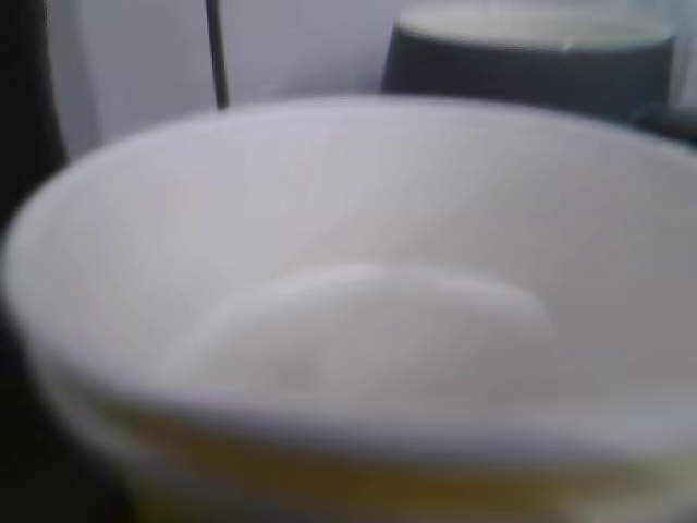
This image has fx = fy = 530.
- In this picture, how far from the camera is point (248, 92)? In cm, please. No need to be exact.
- approx. 22 cm
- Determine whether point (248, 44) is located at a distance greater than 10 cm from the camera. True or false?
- true
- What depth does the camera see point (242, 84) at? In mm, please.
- approx. 222 mm
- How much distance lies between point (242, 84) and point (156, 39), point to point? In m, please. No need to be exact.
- approx. 0.04 m
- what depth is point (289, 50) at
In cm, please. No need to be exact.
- approx. 22 cm
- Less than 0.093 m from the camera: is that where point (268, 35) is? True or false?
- false
